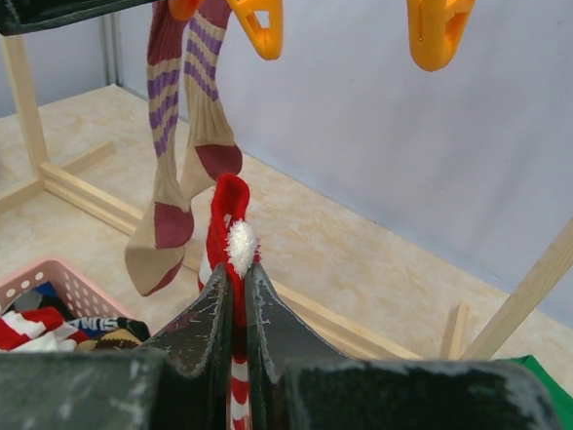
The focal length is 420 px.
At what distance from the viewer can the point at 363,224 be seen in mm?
680

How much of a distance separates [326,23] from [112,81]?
21.61 inches

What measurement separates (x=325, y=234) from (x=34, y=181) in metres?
0.432

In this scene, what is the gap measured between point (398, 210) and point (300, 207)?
15.3 centimetres

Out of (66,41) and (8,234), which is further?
(66,41)

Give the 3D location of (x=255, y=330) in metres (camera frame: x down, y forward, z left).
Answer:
(0.024, 0.089, 0.007)

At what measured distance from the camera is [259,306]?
0.101m

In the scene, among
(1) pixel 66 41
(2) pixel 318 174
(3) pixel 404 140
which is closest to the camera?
(3) pixel 404 140

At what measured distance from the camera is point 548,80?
504 millimetres

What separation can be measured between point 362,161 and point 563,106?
10.52 inches

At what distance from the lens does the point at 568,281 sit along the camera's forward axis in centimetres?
58.1

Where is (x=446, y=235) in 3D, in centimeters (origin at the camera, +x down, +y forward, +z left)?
(3.1, 65.4, -24.0)

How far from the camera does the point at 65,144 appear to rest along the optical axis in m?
0.695

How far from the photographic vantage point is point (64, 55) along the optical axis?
820mm

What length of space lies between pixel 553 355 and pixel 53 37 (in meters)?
0.975

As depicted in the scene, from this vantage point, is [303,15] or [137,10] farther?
[137,10]

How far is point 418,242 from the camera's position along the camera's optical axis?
67.2 centimetres

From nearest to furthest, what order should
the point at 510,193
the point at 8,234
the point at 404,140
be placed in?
the point at 8,234
the point at 510,193
the point at 404,140

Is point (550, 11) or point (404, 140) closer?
point (550, 11)

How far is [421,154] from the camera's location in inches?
24.52

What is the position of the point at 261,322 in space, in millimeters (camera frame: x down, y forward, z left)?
(23, 91, 5)

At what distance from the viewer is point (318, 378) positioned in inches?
1.27

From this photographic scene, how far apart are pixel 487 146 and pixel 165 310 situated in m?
0.460
